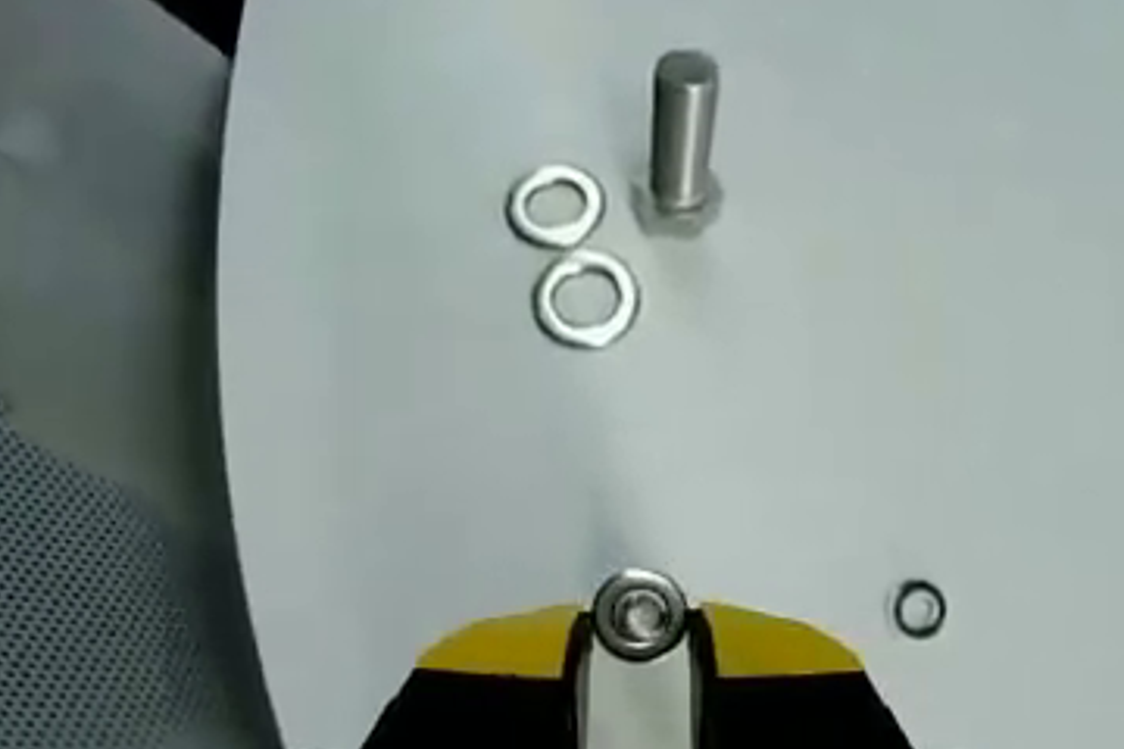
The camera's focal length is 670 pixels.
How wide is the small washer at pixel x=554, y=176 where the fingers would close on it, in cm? About 3.4 centimeters, judging by the image.
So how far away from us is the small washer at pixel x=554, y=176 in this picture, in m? 0.244 meters or so.
